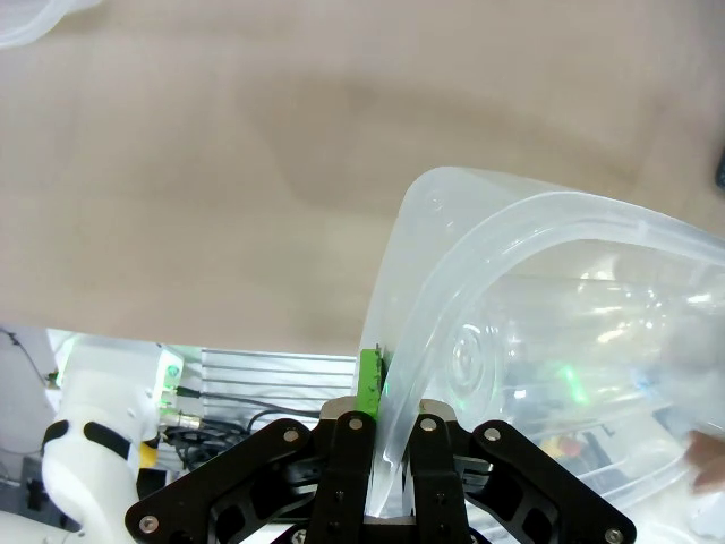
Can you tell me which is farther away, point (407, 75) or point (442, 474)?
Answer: In this photo, of point (407, 75) and point (442, 474), the more distant one is point (407, 75).
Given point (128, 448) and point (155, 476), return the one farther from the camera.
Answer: Of the pair point (128, 448) and point (155, 476), the one farther out is point (155, 476).
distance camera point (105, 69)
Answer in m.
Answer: In this image, the depth of point (105, 69) is roughly 0.213m.
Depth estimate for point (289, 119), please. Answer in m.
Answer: The distance from the camera to point (289, 119) comes out to 0.262m.
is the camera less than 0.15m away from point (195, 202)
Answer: no
